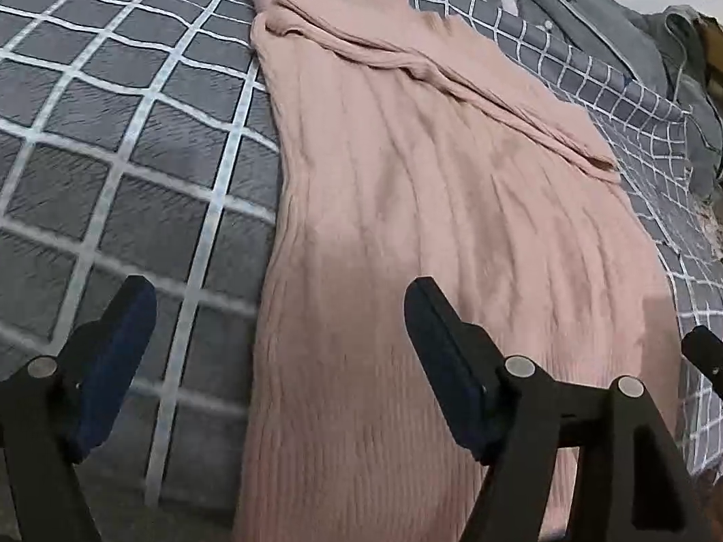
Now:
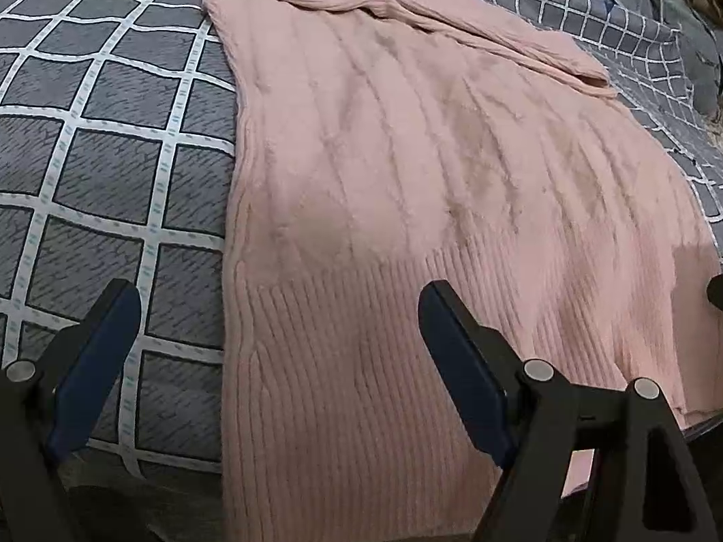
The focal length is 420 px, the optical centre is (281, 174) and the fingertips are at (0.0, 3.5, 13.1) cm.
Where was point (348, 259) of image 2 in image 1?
[369, 346]
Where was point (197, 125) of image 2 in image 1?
[243, 189]
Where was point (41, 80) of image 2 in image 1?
[86, 109]
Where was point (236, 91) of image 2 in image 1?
[280, 154]
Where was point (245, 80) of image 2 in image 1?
[291, 143]
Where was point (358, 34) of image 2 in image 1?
[396, 97]
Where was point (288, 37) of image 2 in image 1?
[332, 94]
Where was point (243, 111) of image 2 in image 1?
[288, 181]
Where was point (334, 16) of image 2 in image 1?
[374, 72]
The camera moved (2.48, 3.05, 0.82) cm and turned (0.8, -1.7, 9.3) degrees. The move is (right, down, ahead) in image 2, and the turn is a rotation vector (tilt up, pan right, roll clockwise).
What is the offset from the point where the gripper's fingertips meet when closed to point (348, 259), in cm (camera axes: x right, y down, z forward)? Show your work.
Same point in image 1: (369, 346)
Lens distortion: too large to triangulate
Depth by eye: about 13.6 cm
Right of the camera = (x - centre x) * depth / focal length = (348 - 281) * 13.6 / 420 = 2.2 cm
Down from the camera = (y - centre y) * depth / focal length = (259 - 174) * 13.6 / 420 = 2.8 cm
From the fingertips = (right, down, depth) - fingertips = (2.2, 2.8, 13.6) - (0.0, 3.5, 13.1) = (2.2, -0.7, 0.5) cm
Between the fingers? maybe
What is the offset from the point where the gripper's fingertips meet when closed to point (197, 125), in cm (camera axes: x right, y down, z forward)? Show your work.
Same point in image 1: (243, 189)
Lens distortion: small
With the camera's turn undone = (243, 189) rotated by (-0.8, 1.7, -9.3) degrees = (259, 200)
Disparity in y = 200 - 125 = 75 px
Pixels from centre = 200 - 174 = 26 px
Depth = (focal length * move down - pixels from centre * move ahead) / disparity = (420 * 3.05 - 26 * 0.82) / 75 = (1281 - 21.32) / 75 = 1259.68 / 75 = 16.8 cm
Right of the camera = (x - centre x) * depth / focal length = (197 - 281) * 16.8 / 420 = -3.4 cm
Down from the camera = (y - centre y) * depth / focal length = (125 - 174) * 16.8 / 420 = -2.0 cm
From the fingertips = (right, down, depth) - fingertips = (-3.4, -2.0, 16.8) - (0.0, 3.5, 13.1) = (-3.4, -5.5, 3.7) cm
Between the fingers? no
